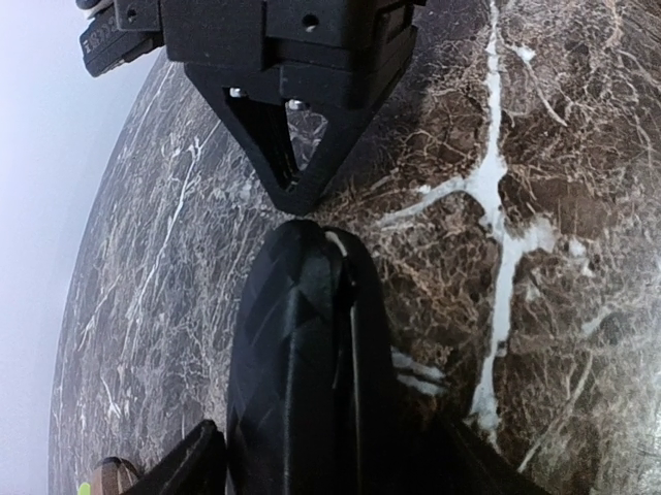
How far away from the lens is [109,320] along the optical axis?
304 millimetres

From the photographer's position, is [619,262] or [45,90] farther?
[45,90]

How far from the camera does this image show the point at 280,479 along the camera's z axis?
0.064 m

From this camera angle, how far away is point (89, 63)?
0.386 ft

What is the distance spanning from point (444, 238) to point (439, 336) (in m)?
0.032

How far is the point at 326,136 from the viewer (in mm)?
107

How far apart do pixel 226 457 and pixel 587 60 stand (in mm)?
178

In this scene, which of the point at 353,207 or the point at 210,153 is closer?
the point at 353,207

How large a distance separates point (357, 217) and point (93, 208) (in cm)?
52.4

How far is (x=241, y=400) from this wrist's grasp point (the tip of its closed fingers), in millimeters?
28

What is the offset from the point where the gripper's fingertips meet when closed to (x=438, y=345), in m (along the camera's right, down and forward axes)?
(0.034, -0.023, 0.012)

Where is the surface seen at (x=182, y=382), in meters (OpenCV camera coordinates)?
(-0.084, 0.080, 0.191)

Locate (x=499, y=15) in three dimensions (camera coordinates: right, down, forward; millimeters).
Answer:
(77, -101, 118)

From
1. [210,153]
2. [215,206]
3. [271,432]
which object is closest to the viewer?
[271,432]

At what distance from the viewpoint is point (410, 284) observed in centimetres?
11.7

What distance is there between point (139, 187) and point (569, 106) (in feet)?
1.211

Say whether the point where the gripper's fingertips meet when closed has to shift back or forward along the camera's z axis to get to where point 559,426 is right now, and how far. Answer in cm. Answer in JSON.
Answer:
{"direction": "back", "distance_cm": 1.9}

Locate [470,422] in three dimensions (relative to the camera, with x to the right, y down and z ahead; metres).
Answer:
(0.044, 0.052, 0.090)

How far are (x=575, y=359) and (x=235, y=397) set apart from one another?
9.8cm

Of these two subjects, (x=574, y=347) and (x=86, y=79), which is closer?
(x=574, y=347)

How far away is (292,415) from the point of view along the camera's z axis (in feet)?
0.233

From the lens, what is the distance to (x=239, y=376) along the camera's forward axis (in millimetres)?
99

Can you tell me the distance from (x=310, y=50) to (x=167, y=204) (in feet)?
0.797

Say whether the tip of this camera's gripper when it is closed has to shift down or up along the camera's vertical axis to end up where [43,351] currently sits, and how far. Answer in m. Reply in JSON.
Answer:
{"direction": "down", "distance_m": 0.129}

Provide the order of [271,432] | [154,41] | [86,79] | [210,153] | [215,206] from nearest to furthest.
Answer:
[271,432] < [154,41] < [215,206] < [210,153] < [86,79]

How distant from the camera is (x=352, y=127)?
0.323 feet

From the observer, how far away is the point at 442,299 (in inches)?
4.27
